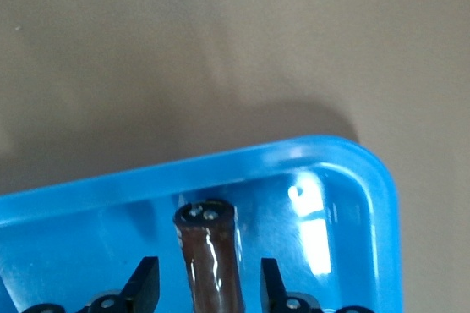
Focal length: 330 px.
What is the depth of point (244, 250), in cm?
18.2
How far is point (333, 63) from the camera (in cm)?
15.0
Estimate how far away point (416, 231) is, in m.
0.178
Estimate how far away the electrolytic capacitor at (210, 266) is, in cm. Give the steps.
Real span: about 2.5 cm
Edge pixels: (186, 269), (239, 263)
Apparent span = sqrt((239 - 186)^2 + (269 - 263)^2) = 53 px
Distance from the camera = focal length * real span / apparent span = 330 * 2.5 / 53 = 15.6 cm
